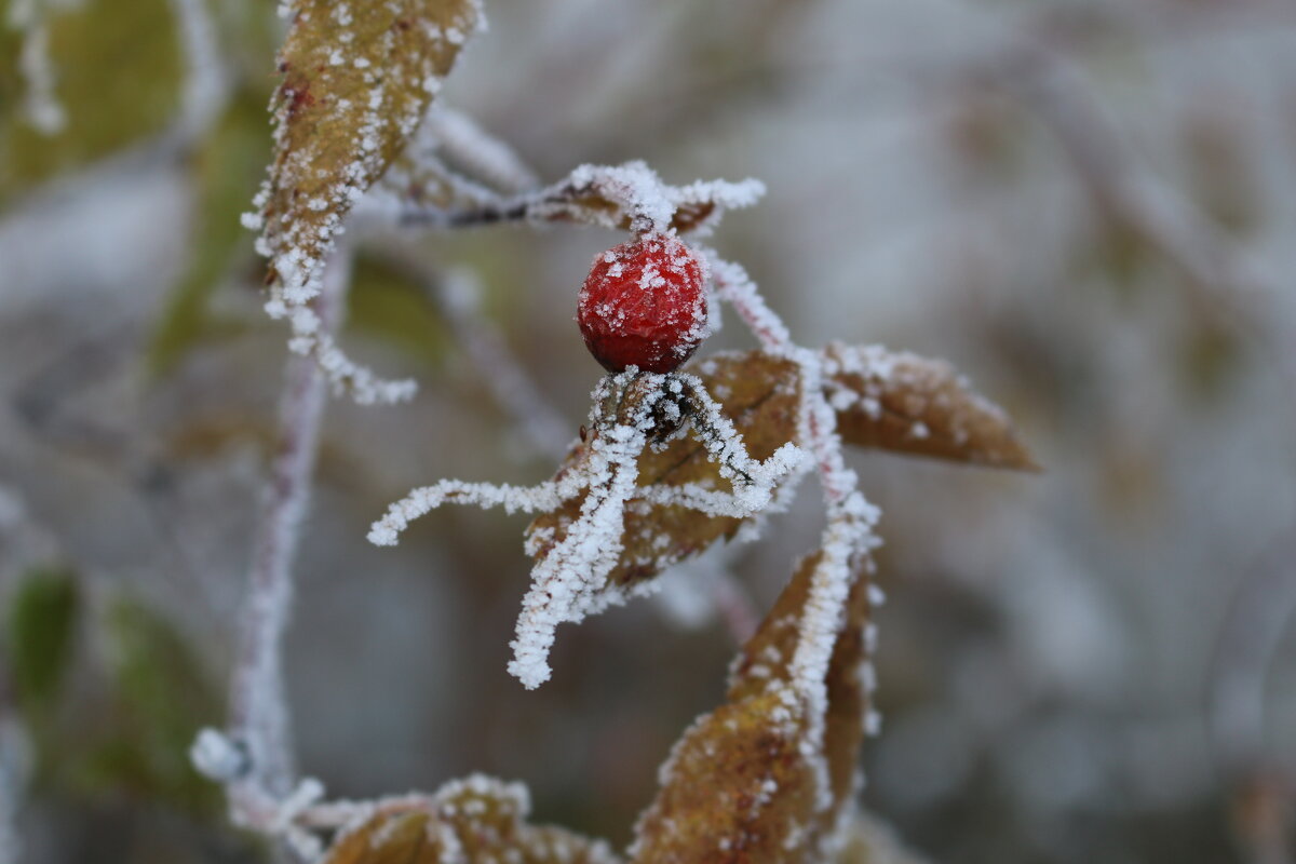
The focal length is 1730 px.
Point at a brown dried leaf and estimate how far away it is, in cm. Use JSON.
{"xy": [772, 422], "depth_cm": 12.2}
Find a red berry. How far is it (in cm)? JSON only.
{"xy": [644, 305], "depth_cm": 10.9}
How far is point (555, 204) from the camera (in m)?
0.118
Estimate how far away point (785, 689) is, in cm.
12.4
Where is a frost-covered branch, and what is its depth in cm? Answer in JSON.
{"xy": [271, 593], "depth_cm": 14.5}
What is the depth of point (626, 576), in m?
0.113
